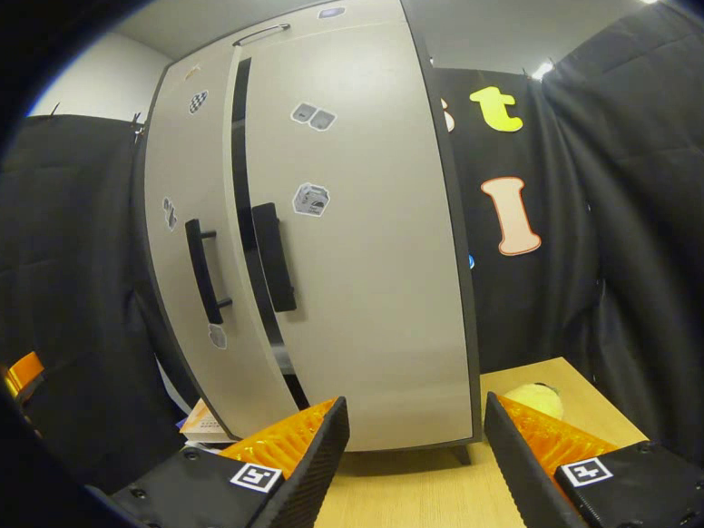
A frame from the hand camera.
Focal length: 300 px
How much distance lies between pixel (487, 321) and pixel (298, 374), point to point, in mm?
The straight-line distance between pixel (487, 321) and pixel (298, 374) is 745mm.
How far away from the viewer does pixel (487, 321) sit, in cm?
The z-distance from the camera to pixel (487, 321) is 87.8cm.
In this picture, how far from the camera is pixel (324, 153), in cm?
Pixel (324, 153) lies at roughly 32.1cm from the camera.
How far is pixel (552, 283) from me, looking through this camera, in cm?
Pixel (552, 283) lies at roughly 87.4cm from the camera.
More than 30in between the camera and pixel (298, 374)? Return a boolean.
false
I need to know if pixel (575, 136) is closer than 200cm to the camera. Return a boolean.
true
